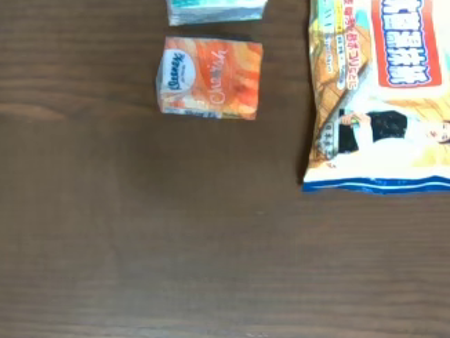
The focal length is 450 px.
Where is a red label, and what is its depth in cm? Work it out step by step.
Location: (409, 71)
Edges: (375, 41), (433, 34)
Apparent size = sqrt((433 - 375)**2 + (41 - 34)**2) = 58 px
Actual size ~ 4.1 cm
Depth = focal length * actual size / apparent size = 450 * 4.1 / 58 = 31.8 cm
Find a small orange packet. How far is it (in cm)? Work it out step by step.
Location: (210, 66)
Edges: (158, 74), (259, 82)
Apparent size = sqrt((259 - 158)**2 + (82 - 74)**2) = 101 px
Actual size ~ 7.3 cm
Depth = focal length * actual size / apparent size = 450 * 7.3 / 101 = 32.5 cm
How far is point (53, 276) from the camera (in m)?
0.34
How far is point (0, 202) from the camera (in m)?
0.35
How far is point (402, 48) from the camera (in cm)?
31.5
